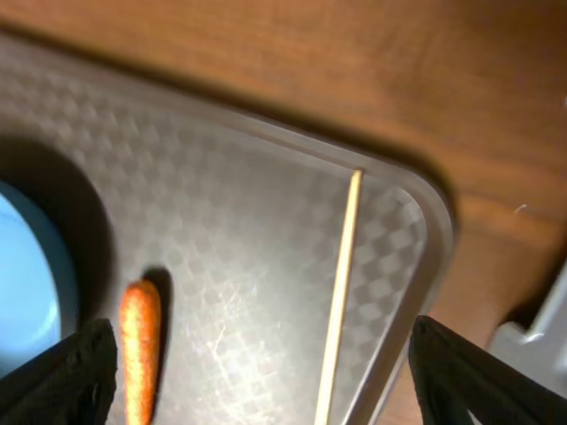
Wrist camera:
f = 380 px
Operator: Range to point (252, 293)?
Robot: Around 27.3 centimetres.
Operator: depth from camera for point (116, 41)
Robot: 26.7 centimetres, roughly.
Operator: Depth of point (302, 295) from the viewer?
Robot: Looks like 26.8 centimetres.
